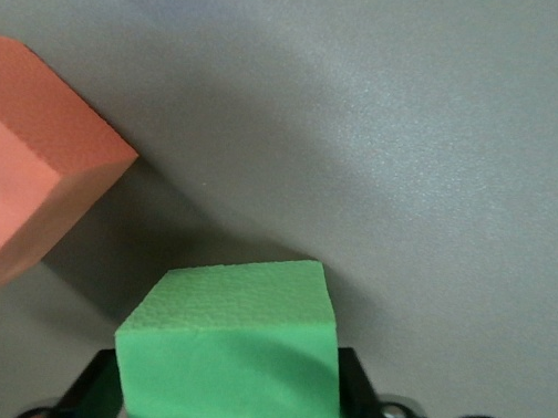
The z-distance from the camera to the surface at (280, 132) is 15.8 cm.
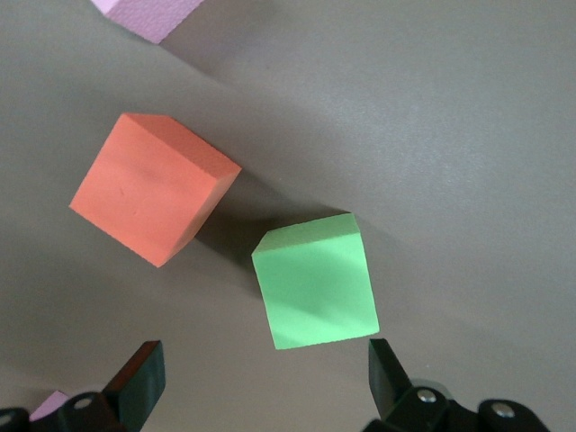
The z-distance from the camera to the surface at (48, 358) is 28.2 cm.
